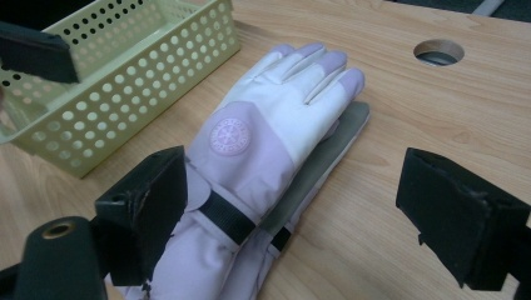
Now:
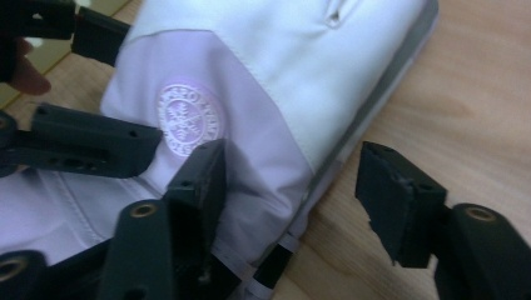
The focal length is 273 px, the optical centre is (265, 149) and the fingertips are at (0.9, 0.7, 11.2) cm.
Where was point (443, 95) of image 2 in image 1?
[374, 154]
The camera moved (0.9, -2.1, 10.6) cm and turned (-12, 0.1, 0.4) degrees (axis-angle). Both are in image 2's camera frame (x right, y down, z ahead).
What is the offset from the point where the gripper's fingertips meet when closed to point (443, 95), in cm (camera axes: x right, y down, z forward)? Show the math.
Same point in image 1: (374, 154)
Lens distortion: small
Without the rotation = (374, 154) rotated by (12, -0.1, -0.4) degrees = (375, 95)
Disparity in x = 375 - 443 = -68 px
Pixels from centre = 375 - 265 = 110 px
Depth = (focal length * move right - pixels from centre * move ahead) / disparity = (273 * 0.9 - 110 * 10.6) / (-68) = (245.7 - 1166) / (-68) = -920.3 / (-68) = 13.5 cm
Right of the camera = (x - centre x) * depth / focal length = (443 - 265) * 13.5 / 273 = 8.8 cm
Down from the camera = (y - centre y) * depth / focal length = (95 - 149) * 13.5 / 273 = -2.7 cm
From the fingertips = (right, down, depth) - fingertips = (8.8, -2.7, 13.5) - (0.9, 0.7, 11.2) = (7.9, -3.4, 2.3) cm
Would closing now pinch that exact spot? no
